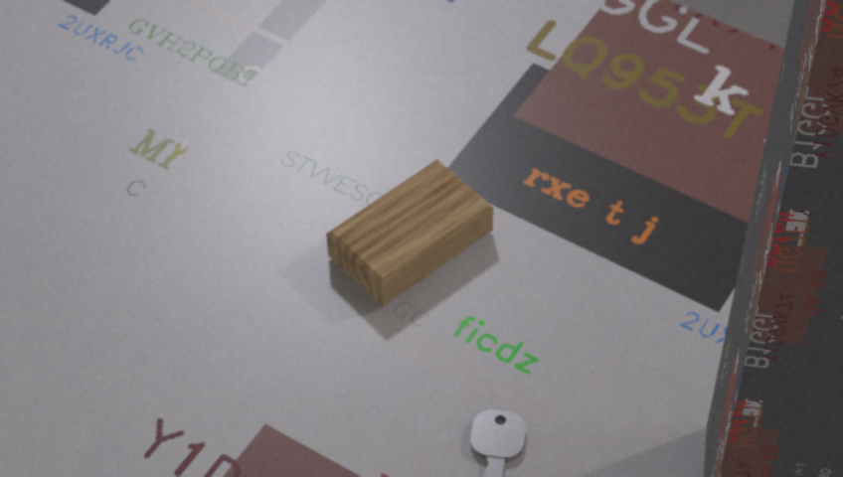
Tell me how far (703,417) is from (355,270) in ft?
0.44

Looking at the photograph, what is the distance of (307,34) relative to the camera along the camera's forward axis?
0.74 meters

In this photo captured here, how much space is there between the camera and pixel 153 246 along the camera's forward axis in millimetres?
672

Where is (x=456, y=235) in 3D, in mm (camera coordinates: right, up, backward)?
(13, 1, -657)

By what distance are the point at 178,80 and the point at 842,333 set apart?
0.33 m

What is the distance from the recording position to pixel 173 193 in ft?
2.26

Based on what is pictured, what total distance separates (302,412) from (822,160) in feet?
0.83

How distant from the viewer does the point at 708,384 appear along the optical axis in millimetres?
632

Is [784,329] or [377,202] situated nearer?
[784,329]

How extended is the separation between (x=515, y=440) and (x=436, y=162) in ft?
0.38

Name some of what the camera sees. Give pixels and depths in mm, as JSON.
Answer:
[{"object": "key", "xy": [497, 439], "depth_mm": 615}]

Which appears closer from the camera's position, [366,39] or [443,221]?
[443,221]

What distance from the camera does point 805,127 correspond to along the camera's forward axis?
1.375 ft

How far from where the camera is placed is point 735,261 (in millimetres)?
665

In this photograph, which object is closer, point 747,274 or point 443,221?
point 747,274

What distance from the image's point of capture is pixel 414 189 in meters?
0.67

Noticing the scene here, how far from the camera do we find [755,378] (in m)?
0.50

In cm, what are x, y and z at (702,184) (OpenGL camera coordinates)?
(10.6, 2.0, -68.8)
